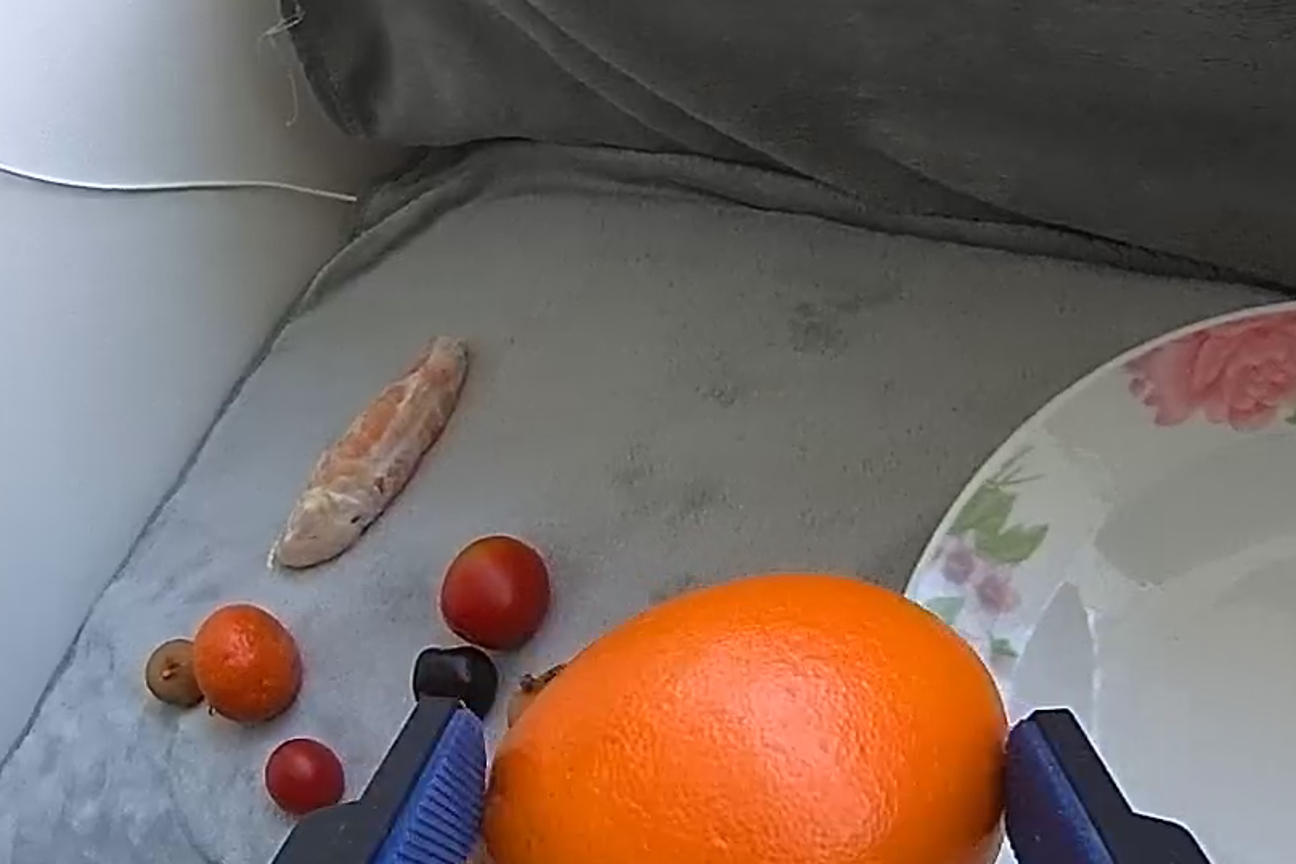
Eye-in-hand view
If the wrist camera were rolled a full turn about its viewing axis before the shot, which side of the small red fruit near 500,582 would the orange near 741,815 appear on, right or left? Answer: Right
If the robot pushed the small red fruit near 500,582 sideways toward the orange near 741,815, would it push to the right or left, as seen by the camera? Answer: Right
